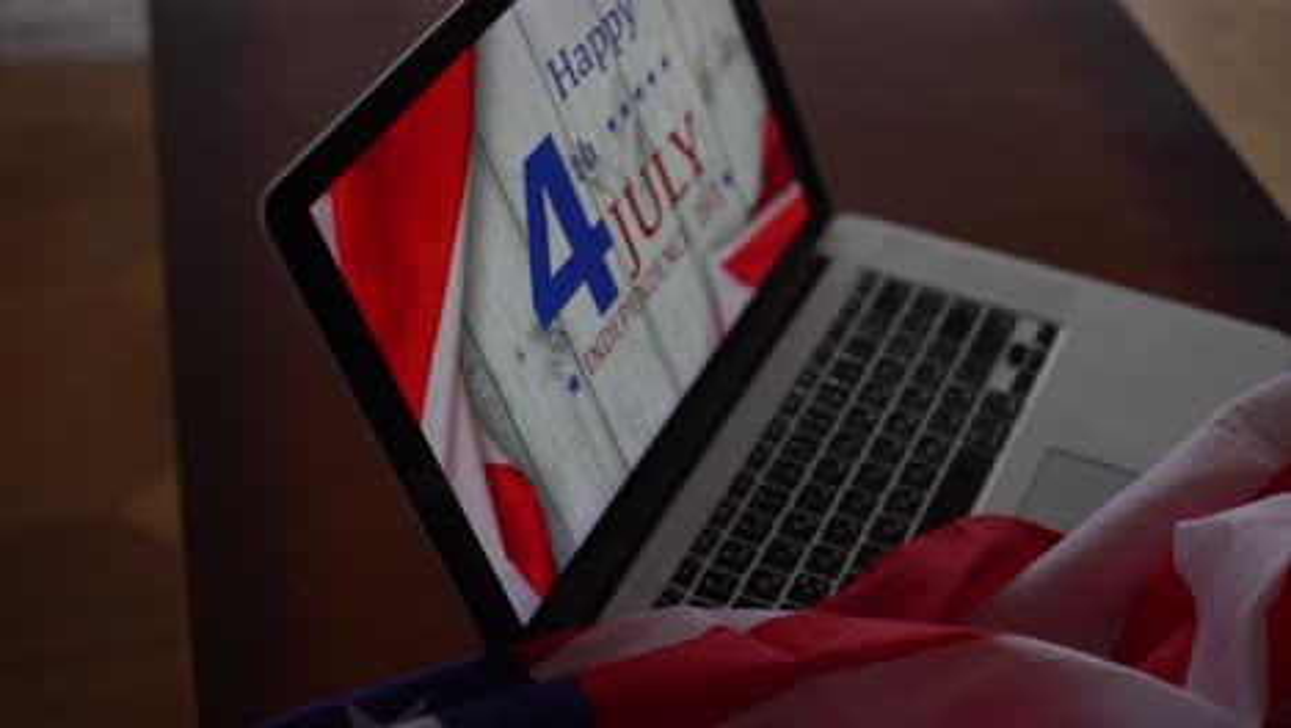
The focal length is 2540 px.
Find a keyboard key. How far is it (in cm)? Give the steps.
Location: (958, 489)
Endpoints: (925, 530), (983, 453)
Apparent size = √((983 − 925)² + (530 − 453)²) = 96 px
Physical size ≈ 4.9 cm
Depth = focal length × physical size / apparent size = 2540 × 4.9 / 96 = 129.6 cm
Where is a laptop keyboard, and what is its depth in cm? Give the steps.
Location: (867, 445)
Endpoints: (657, 605), (1008, 310)
Apparent size = √((1008 − 657)² + (605 − 310)²) = 459 px
Physical size ≈ 23.9 cm
Depth = focal length × physical size / apparent size = 2540 × 23.9 / 459 = 132.3 cm
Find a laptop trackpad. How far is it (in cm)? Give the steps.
Location: (1071, 489)
Endpoints: (1022, 508), (1135, 472)
Apparent size = √((1135 − 1022)² + (508 − 472)²) = 119 px
Physical size ≈ 6.1 cm
Depth = focal length × physical size / apparent size = 2540 × 6.1 / 119 = 130.2 cm
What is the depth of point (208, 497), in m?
1.324
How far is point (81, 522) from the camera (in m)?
1.545
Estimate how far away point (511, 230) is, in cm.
120.2
